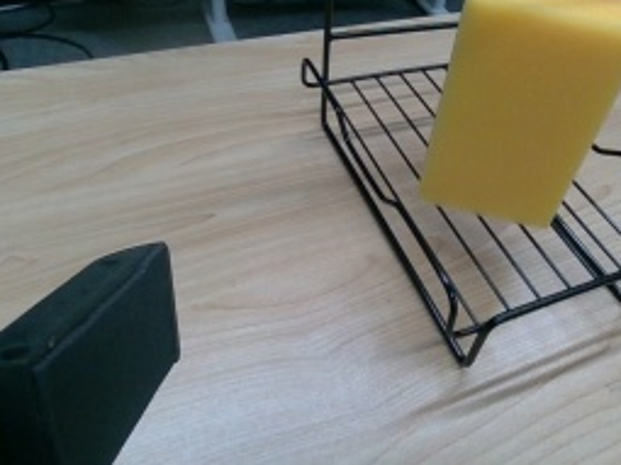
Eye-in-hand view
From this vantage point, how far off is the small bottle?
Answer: I don't see any small bottle in this image.
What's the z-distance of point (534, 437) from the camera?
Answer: Around 9.0 in.
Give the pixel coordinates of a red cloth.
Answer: I can't answer that: there isn't a red cloth in the photo.
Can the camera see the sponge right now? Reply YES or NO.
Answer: YES
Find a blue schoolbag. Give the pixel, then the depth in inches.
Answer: I don't see any blue schoolbag in this image.
